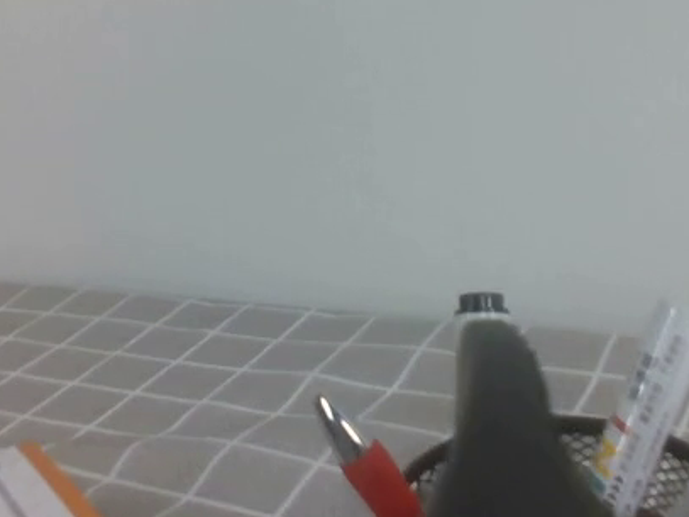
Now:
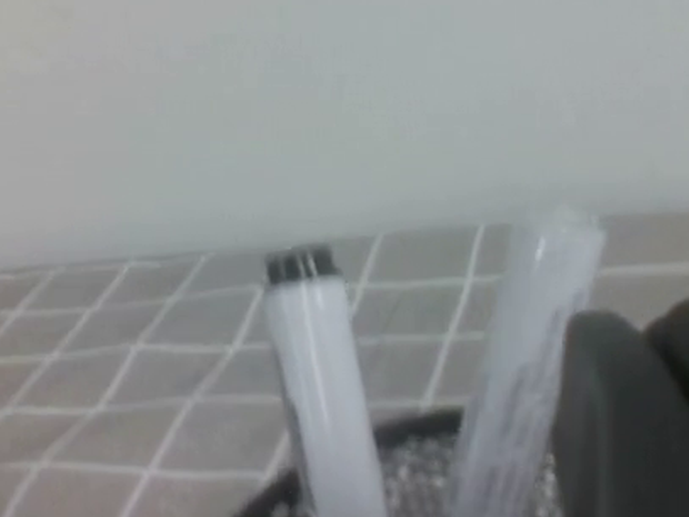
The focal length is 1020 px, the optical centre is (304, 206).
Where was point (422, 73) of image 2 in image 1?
[584, 199]
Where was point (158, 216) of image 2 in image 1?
[339, 276]
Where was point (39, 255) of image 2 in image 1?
[234, 291]
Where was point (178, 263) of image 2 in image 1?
[349, 318]
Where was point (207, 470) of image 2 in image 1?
hidden
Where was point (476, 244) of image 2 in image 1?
[605, 349]
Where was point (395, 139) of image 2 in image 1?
[551, 249]
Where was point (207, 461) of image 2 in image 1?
hidden
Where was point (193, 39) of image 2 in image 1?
[401, 140]
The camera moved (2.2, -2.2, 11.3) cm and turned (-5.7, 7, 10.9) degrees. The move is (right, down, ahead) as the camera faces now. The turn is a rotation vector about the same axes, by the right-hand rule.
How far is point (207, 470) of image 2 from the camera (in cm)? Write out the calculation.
Same point in image 1: hidden, so can't triangulate
Depth ≈ 37.0 cm
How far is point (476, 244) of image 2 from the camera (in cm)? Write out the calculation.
Same point in image 1: (605, 349)
Lens distortion: small
Without the rotation = (605, 349) rotated by (5.7, -7, -10.9) degrees = (484, 199)
Shift in y = 199 − 244 = -45 px
Pixels from centre = 199 − 206 = -7 px
Depth = (focal length × move down − pixels from centre × move ahead) / shift = (1020 × (-2.2) − (-7) × 11.3) / (-45) = (-2244 − (-79.1)) / (-45) = -2164.9 / (-45) = 48.1 cm
